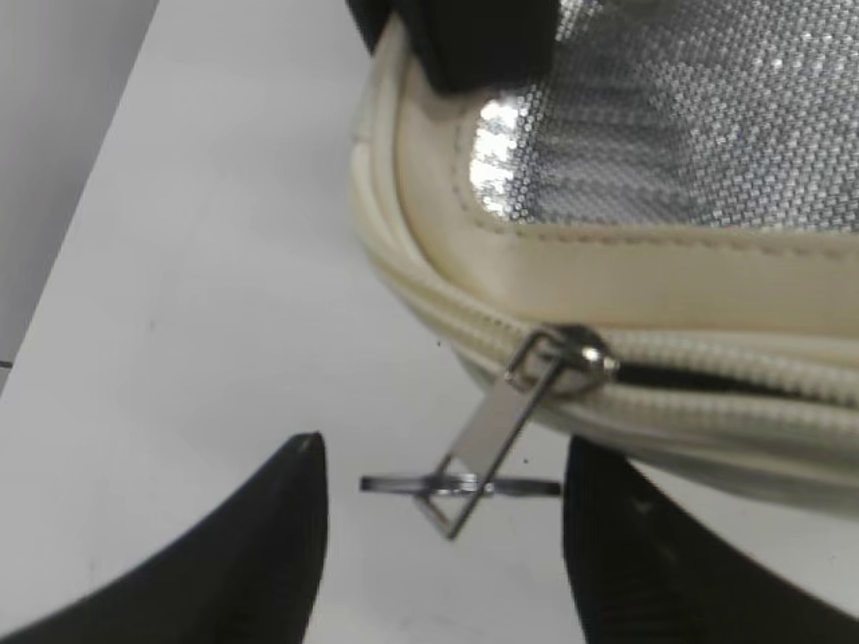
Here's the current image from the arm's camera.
> Gripper vs the slider @ (577, 357) in the camera picture: move up or move down to point straight at it?
up
> Is the gripper to the left of the slider @ (577, 357) in the image?
yes
> I'd like the distance from the camera to the slider @ (577, 357). I need it in cm. Just the number.
8
